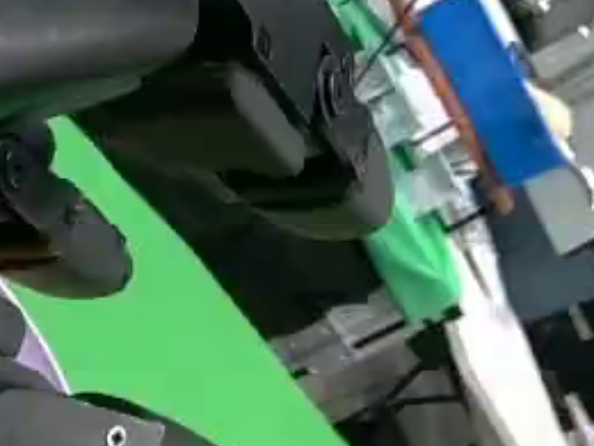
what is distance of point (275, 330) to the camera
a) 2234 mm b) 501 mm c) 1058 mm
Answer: c)
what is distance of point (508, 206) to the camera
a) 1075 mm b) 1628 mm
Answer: a)
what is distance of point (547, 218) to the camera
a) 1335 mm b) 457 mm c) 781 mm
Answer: a)
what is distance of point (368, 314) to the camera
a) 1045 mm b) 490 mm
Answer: a)
